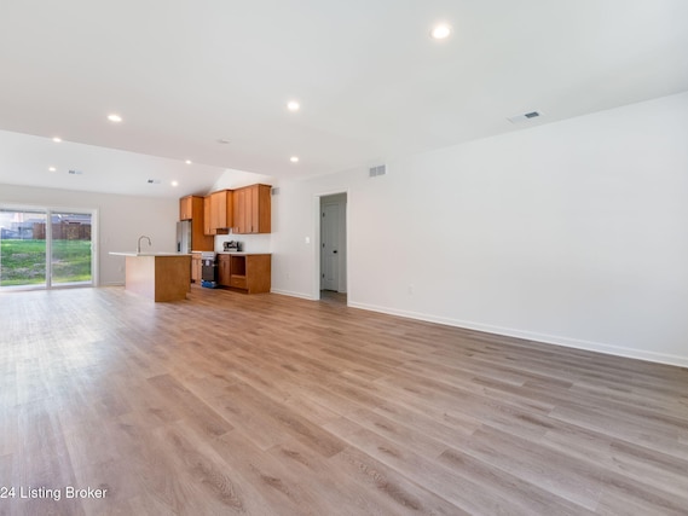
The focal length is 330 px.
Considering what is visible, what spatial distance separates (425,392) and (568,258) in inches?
91.8

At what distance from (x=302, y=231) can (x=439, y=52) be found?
4931 millimetres

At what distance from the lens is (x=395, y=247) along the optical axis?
5.13 metres

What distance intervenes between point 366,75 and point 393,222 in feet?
9.01

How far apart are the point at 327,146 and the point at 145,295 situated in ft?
16.1

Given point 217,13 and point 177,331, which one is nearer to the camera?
point 217,13

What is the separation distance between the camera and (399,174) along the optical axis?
16.6 feet

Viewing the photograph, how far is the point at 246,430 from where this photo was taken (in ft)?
6.32

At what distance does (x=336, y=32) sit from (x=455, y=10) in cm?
73

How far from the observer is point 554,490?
1418 millimetres

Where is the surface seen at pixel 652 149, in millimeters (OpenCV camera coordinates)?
(2903, -1025, 2960)

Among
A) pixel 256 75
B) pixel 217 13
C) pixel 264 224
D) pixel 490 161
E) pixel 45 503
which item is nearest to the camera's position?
pixel 45 503

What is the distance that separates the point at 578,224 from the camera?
133 inches

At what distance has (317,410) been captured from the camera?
216cm

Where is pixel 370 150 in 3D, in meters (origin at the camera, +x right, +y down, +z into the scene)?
(0.39, -1.53, 4.64)

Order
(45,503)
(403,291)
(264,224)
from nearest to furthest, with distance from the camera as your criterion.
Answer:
1. (45,503)
2. (403,291)
3. (264,224)

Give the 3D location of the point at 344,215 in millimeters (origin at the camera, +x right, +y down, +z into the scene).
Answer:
(15, -986, 7616)

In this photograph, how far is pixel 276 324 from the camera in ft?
14.9

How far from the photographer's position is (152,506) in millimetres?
1358

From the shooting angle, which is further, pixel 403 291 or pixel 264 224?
pixel 264 224

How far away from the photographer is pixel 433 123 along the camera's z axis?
361 cm

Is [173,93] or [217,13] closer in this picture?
[217,13]

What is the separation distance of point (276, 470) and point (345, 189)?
490 cm
